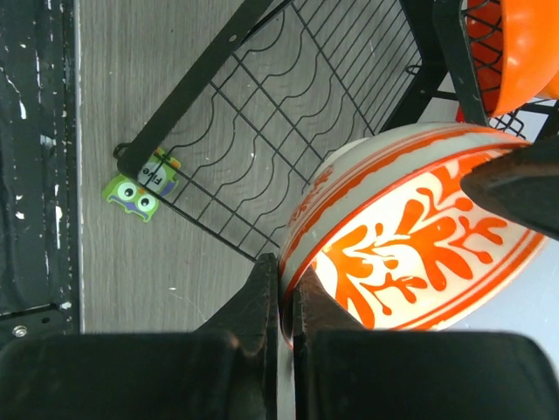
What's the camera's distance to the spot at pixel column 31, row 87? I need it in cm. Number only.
31.0
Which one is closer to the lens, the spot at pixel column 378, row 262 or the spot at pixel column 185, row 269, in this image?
spot at pixel column 378, row 262
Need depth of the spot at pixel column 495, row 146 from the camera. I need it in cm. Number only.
10.7
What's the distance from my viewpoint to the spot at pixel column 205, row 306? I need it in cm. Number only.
49.4
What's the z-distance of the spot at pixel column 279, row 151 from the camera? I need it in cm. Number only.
46.5
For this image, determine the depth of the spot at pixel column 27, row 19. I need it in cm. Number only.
29.5
